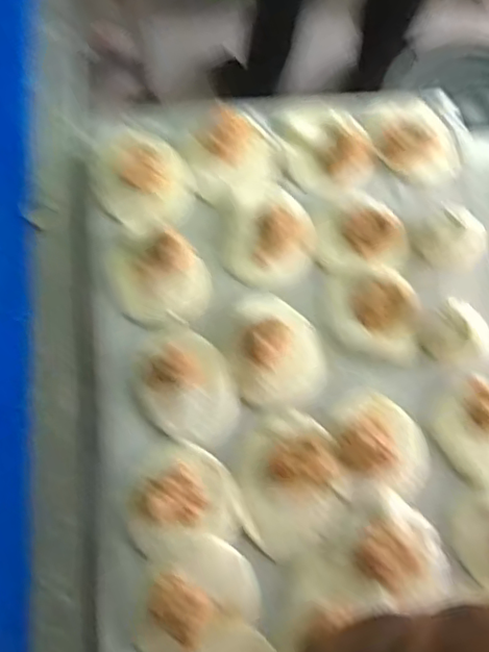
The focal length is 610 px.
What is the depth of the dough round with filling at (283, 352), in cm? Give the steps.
Edge pixels: (268, 293), (268, 410)
True size ~ 10.8 cm
Size in the image = 410 - 293 = 117 px
Distance = focal length * true size / size in the image = 610 * 10.8 / 117 = 56.3 cm
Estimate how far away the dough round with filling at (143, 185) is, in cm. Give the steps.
Edge pixels: (138, 130), (138, 232)
True size ~ 10.1 cm
Size in the image = 232 - 130 = 102 px
Distance = focal length * true size / size in the image = 610 * 10.1 / 102 = 60.4 cm
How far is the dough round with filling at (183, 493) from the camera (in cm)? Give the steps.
Edge pixels: (162, 445), (161, 553)
True size ~ 9.1 cm
Size in the image = sqrt((162 - 161)**2 + (553 - 445)**2) = 108 px
Distance = focal length * true size / size in the image = 610 * 9.1 / 108 = 51.4 cm
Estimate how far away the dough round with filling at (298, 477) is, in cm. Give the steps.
Edge pixels: (288, 410), (287, 560)
True size ~ 13.1 cm
Size in the image = sqrt((288 - 287)**2 + (560 - 410)**2) = 150 px
Distance = focal length * true size / size in the image = 610 * 13.1 / 150 = 53.3 cm
